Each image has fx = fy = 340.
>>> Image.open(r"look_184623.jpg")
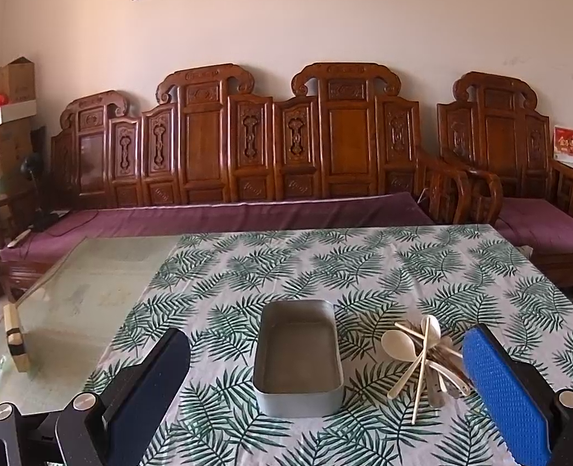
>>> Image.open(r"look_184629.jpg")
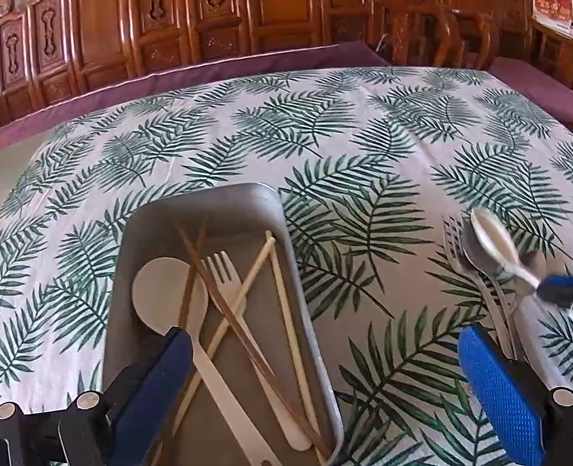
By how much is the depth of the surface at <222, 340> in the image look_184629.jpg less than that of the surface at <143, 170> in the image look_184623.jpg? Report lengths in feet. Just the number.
4.6
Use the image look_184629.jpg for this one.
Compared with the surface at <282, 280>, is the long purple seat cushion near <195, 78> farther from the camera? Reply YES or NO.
YES
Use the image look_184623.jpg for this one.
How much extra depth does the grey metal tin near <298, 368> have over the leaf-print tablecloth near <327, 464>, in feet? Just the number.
0.5
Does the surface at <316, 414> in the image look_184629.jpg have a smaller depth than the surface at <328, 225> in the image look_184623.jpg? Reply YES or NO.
YES
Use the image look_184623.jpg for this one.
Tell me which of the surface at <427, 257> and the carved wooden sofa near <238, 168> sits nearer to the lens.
surface at <427, 257>
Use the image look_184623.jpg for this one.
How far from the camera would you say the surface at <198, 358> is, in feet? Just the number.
1.7
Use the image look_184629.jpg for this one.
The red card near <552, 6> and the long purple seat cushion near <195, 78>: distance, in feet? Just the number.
5.4
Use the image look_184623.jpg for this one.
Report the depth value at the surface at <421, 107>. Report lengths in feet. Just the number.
4.9
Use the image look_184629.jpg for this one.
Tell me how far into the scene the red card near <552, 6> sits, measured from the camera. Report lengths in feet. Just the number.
3.1
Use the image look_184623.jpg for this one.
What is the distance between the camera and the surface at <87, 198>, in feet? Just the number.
5.5
